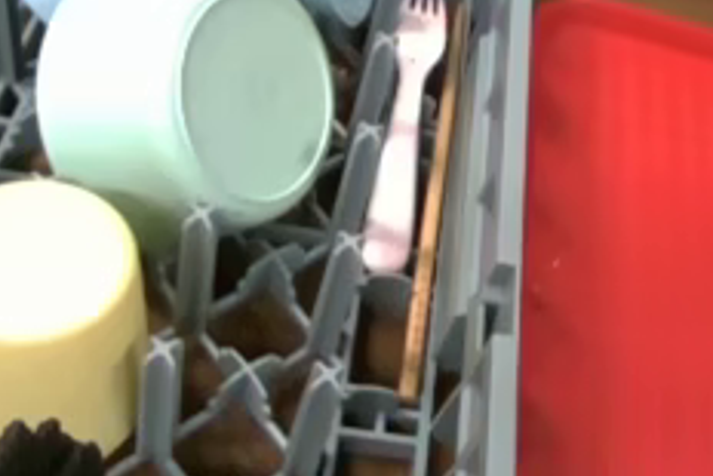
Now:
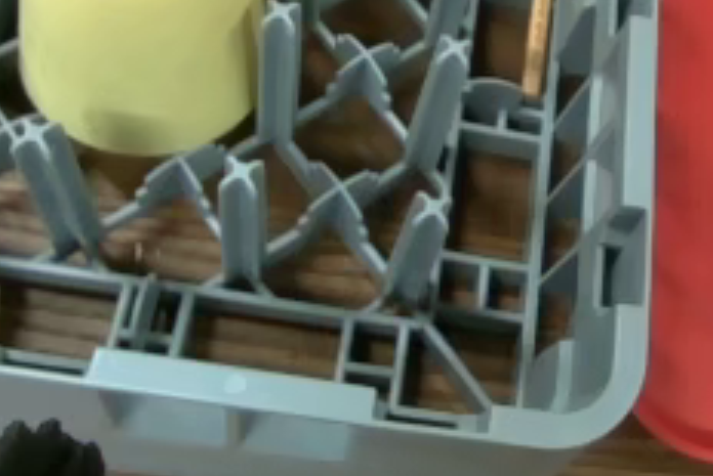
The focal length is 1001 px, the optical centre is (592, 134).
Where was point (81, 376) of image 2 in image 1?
out of view
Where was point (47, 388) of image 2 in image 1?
out of view
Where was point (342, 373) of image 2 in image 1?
out of view
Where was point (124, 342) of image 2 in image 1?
out of view
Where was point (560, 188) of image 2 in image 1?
out of view
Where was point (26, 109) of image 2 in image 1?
out of view
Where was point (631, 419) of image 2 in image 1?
out of view
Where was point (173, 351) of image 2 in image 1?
out of view
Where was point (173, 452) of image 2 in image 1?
out of view
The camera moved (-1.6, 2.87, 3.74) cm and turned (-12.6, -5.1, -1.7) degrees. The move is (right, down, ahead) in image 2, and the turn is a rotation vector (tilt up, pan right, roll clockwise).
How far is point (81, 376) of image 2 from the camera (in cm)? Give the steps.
Match in image 1: out of view, so can't triangulate
Depth ≈ 24.7 cm
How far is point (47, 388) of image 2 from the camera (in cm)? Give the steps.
Match in image 1: out of view, so can't triangulate
Depth ≈ 23.8 cm
